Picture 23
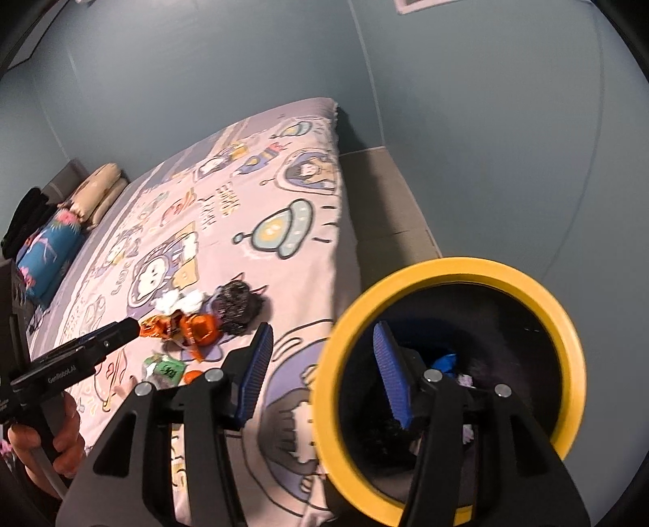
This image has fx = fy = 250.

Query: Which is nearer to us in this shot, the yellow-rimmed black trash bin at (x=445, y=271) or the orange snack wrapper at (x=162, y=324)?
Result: The yellow-rimmed black trash bin, by the look of it.
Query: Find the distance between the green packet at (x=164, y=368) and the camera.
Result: The green packet at (x=164, y=368) sits about 30 cm away.
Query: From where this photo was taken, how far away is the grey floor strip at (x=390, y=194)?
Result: 124 cm.
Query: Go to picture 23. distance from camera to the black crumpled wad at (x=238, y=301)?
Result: About 33 cm.
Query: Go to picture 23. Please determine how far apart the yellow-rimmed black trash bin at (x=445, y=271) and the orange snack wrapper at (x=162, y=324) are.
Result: About 38 cm apart.
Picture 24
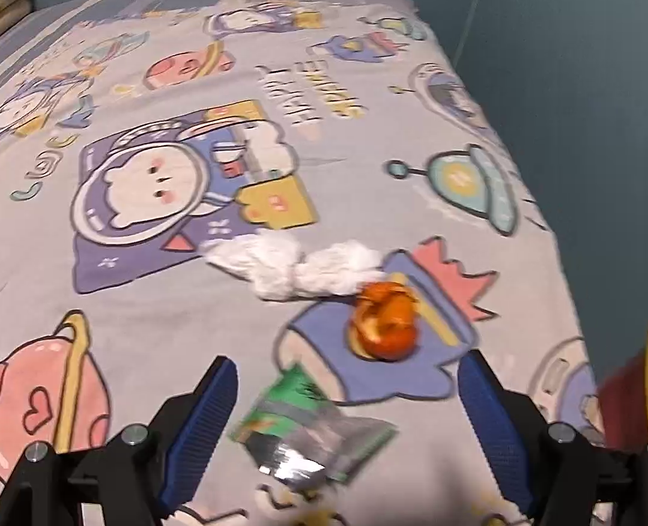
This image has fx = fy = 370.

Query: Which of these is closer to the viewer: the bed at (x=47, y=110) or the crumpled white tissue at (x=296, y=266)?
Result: The crumpled white tissue is closer.
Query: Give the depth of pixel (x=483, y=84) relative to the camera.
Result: That's 121 cm.
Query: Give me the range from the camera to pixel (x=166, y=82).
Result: 51 cm or so.
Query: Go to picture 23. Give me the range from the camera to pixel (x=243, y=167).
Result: 74 cm from the camera.
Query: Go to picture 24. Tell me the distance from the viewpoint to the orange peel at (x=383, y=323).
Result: I'd estimate 27 cm.
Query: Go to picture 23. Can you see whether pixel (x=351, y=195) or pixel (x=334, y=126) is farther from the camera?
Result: Pixel (x=351, y=195) is further away.
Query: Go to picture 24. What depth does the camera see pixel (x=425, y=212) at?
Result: The camera is 37 cm from pixel (x=425, y=212).
